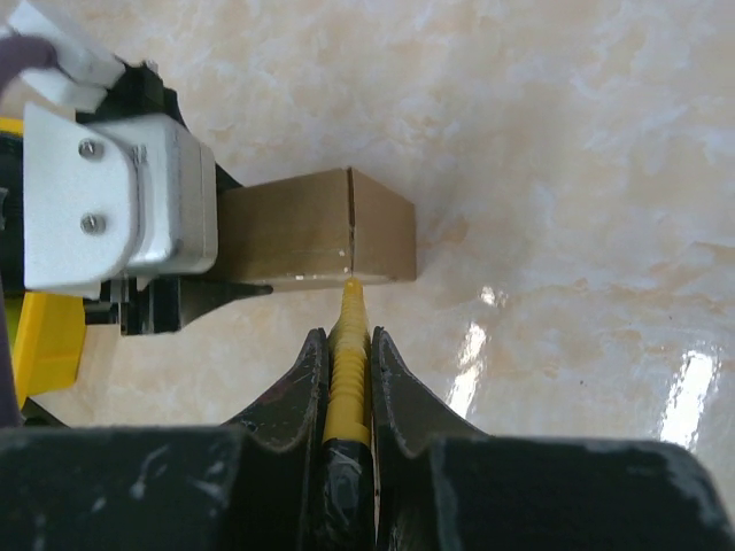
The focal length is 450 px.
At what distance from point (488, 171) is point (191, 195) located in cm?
19.9

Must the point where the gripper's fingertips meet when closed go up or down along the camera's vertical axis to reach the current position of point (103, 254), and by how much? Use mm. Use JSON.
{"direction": "up", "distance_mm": 27}

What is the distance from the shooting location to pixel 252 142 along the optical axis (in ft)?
1.169

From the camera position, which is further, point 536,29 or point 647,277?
point 536,29

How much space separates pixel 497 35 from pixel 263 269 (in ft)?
0.675

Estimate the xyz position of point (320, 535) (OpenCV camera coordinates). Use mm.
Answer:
(-8, 44, 76)

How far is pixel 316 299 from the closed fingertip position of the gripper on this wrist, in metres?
0.176

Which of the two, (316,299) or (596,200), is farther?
(316,299)

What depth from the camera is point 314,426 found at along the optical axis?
3.12 inches

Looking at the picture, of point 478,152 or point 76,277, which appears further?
point 478,152

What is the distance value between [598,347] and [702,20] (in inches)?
7.10

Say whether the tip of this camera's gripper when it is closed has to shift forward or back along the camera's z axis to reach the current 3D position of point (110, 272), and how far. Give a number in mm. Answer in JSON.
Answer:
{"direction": "back", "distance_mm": 32}

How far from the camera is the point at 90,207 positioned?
0.382ft

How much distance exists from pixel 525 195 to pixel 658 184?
0.068 metres

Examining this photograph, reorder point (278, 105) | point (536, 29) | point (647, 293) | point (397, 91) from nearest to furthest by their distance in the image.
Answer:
1. point (647, 293)
2. point (536, 29)
3. point (397, 91)
4. point (278, 105)

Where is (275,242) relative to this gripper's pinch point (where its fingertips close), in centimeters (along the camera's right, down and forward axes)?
(-4.3, -3.9, 7.8)

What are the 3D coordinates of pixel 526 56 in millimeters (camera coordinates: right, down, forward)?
(97, -135, 271)

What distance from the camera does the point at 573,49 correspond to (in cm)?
26.0

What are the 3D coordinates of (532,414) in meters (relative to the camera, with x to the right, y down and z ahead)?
(0.095, 0.078, 0.257)

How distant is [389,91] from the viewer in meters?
0.308

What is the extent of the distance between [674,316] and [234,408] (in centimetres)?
29.7

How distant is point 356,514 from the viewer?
77 mm

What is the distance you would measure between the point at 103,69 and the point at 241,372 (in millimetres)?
272

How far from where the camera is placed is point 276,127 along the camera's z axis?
347 millimetres

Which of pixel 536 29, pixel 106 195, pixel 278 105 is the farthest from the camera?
pixel 278 105

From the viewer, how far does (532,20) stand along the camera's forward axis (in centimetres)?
27.1

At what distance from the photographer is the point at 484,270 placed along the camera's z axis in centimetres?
27.4
